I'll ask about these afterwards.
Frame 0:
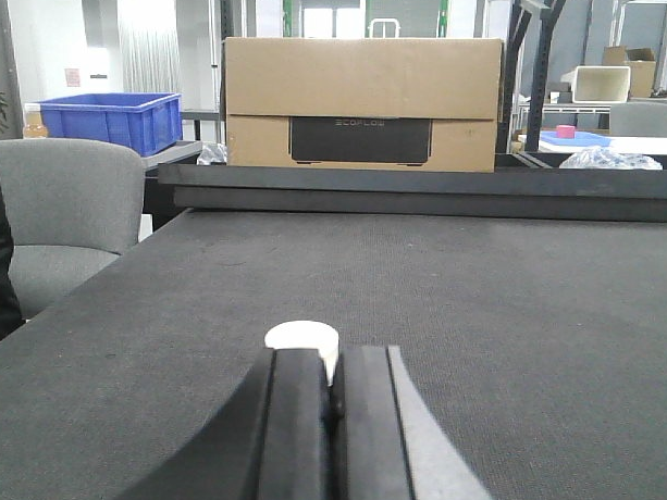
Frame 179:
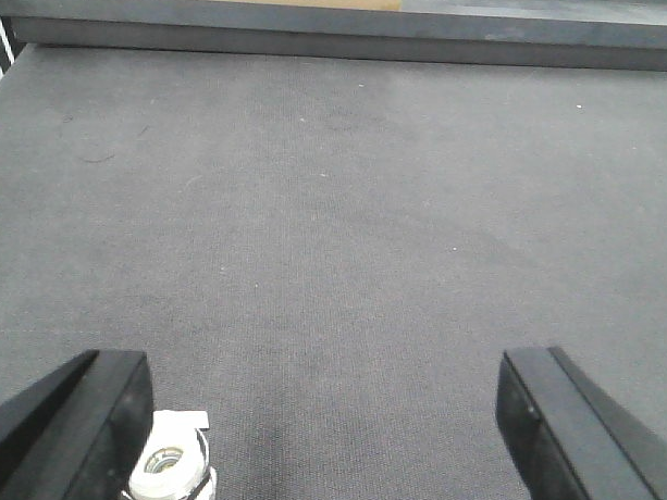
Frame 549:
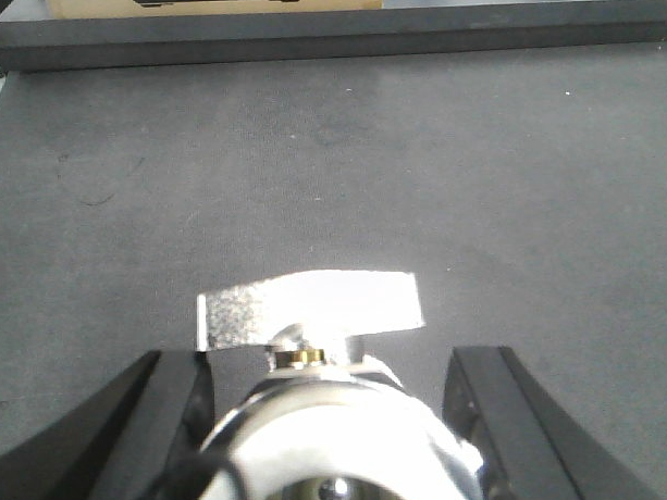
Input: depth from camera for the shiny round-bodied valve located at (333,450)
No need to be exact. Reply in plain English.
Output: Depth: 84 mm.
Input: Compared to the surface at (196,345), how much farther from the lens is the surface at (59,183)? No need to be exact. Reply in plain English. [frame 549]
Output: Around 125 mm deeper.
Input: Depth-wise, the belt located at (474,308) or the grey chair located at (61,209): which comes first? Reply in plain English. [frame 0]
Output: The belt is closest.
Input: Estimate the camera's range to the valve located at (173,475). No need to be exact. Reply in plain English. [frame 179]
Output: Close to 293 mm.
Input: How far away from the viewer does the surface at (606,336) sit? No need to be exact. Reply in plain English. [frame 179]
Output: That's 494 mm.
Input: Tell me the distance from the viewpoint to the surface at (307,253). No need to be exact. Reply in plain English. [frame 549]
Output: Roughly 600 mm.
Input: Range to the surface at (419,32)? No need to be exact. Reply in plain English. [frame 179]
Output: Somewhere near 790 mm.
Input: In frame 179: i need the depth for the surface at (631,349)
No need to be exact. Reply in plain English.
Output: That's 485 mm.
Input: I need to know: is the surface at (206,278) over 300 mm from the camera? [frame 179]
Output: Yes
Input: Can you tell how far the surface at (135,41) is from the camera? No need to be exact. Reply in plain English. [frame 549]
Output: The surface at (135,41) sits about 756 mm away.
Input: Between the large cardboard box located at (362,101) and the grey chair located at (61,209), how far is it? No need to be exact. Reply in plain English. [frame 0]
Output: That's roughly 713 mm.
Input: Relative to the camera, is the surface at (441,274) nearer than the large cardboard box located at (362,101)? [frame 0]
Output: Yes
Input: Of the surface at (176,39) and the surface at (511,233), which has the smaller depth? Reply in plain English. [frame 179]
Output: That's the surface at (511,233).
